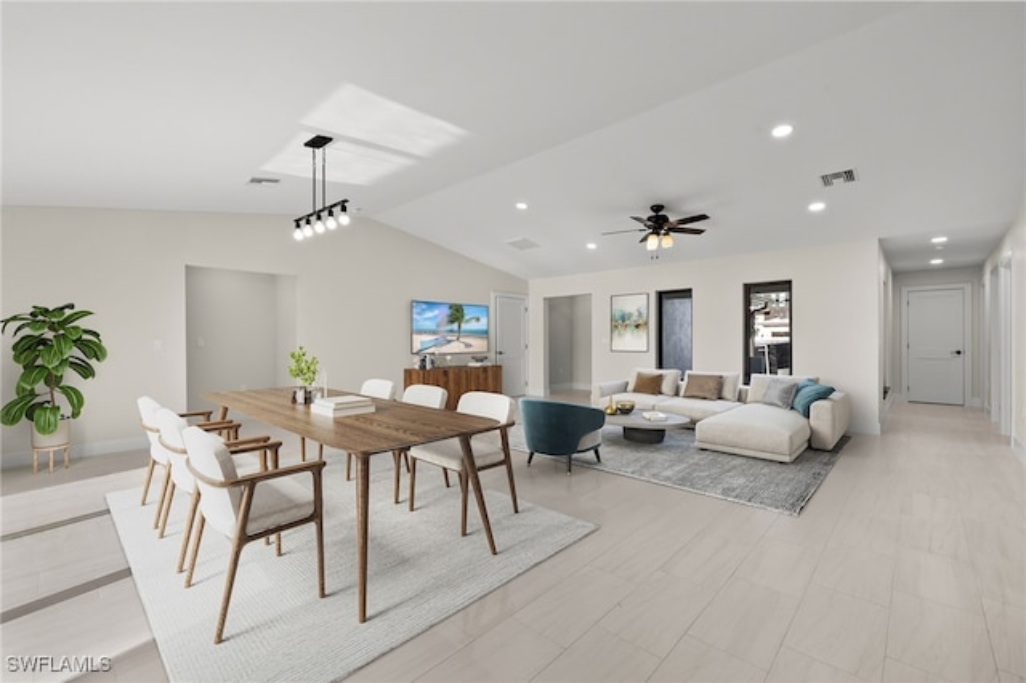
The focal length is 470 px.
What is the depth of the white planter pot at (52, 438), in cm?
426.2
